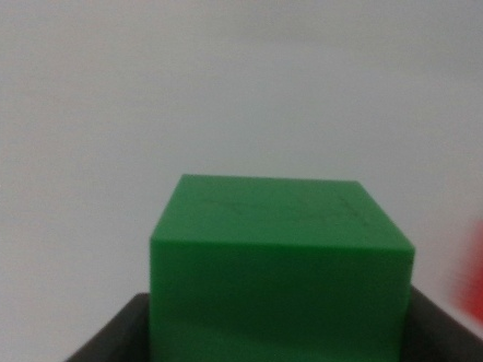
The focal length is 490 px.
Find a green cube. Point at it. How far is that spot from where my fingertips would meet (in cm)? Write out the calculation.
Where the fingertips would meet: at (277, 318), depth ≈ 11.9 cm
Green cube: at (282, 255), depth ≈ 9.5 cm
Ahead = object depth - fingertip depth = 9.5 - 11.9 = -2.4 cm
Right of the fingertips ≈ 0.0 cm
Down from the fingertips ≈ -1.8 cm
Straight-line distance = sqrt(ahead^2 + right^2 + down^2) = sqrt((-2.4)^2 + 0.0^2 + (-1.8)^2) = 3.0 cm
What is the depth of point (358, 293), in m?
0.098
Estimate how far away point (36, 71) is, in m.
0.246
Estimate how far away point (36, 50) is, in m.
0.245
